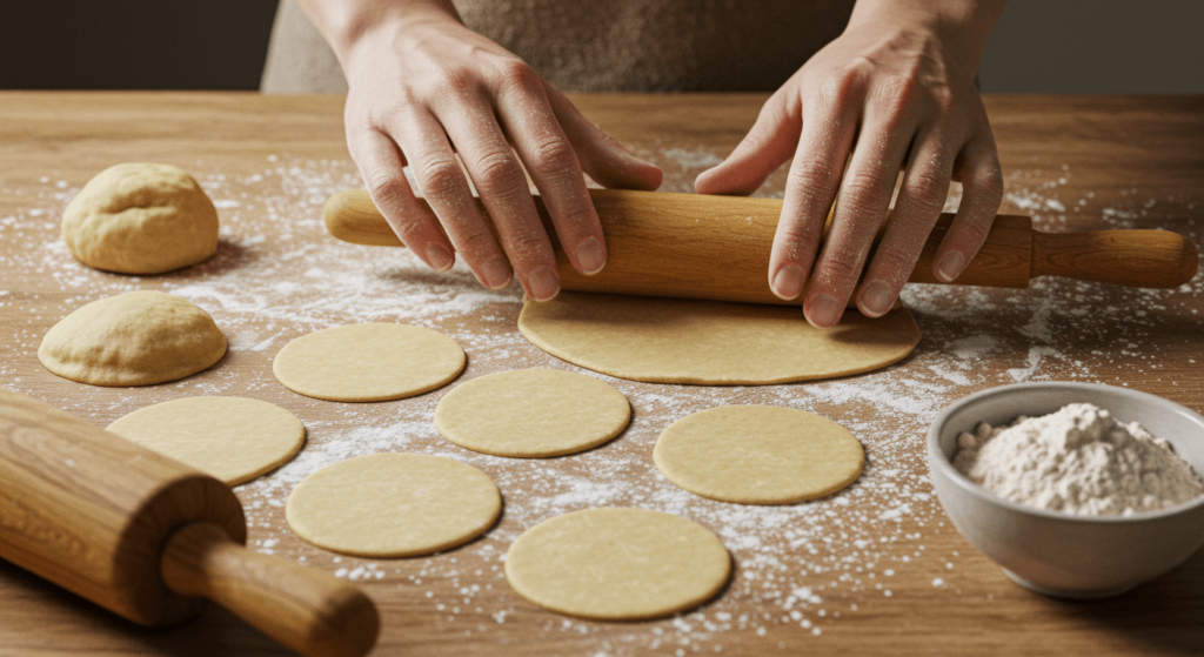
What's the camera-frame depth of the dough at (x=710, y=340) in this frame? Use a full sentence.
Seen from the camera, the dough at (x=710, y=340) lies at a depth of 60.5cm.
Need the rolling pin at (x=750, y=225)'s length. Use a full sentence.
The span of the rolling pin at (x=750, y=225) along its longest direction is 39.5cm.
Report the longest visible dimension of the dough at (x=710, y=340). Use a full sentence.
The overall length of the dough at (x=710, y=340) works out to 17.5cm.
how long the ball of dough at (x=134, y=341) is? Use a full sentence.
Physically, the ball of dough at (x=134, y=341) is about 7.8cm in length.
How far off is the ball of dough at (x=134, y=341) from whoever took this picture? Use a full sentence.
The ball of dough at (x=134, y=341) has a depth from the camera of 56.6cm.
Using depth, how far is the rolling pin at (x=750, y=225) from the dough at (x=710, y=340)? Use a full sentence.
A straight line from the rolling pin at (x=750, y=225) to the dough at (x=710, y=340) would be 5.6cm long.
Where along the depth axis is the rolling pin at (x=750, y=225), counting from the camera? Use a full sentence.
The rolling pin at (x=750, y=225) appears at a camera distance of 61.6cm.
